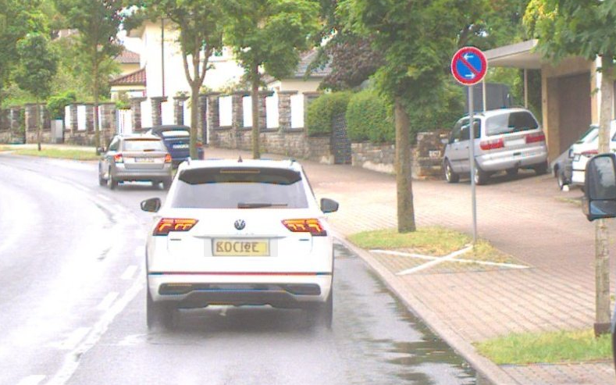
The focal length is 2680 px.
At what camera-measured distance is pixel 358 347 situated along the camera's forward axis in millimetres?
23751

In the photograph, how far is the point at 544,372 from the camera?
66.5ft

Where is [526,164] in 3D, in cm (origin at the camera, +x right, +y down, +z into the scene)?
(528, -67, 6470)

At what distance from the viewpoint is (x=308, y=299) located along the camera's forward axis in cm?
2481

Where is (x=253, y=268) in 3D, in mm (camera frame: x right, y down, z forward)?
(-503, 698, 24733)

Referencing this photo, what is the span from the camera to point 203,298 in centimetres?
2486

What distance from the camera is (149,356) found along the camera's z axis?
22496 mm

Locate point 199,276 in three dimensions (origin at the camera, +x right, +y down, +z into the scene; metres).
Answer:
(-1.00, 0.78, 24.79)

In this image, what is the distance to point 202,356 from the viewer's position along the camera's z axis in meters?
22.6

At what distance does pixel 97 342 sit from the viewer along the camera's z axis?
79.8ft

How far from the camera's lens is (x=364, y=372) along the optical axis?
20887 mm

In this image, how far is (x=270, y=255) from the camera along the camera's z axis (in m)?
24.7
